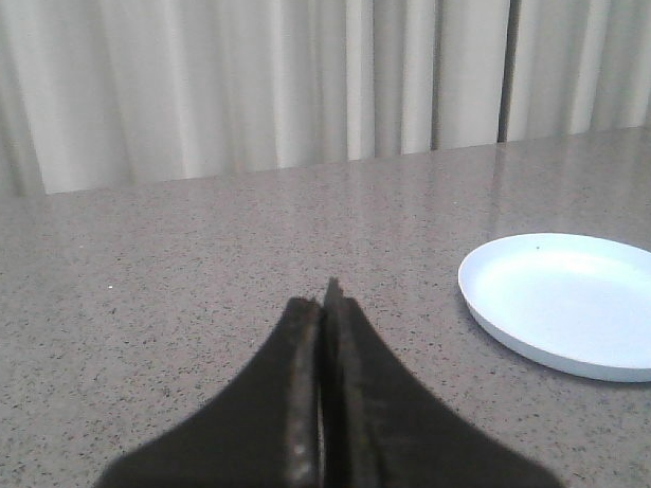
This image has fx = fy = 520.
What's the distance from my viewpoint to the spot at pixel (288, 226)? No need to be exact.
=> 57 cm.
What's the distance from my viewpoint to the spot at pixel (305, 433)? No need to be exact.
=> 7 cm.
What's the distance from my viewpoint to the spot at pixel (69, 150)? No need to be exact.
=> 67 cm.
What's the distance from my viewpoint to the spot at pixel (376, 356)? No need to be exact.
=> 9 cm.
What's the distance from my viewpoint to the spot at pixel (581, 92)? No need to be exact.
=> 82 cm.
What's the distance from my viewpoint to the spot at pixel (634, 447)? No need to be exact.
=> 29 cm.
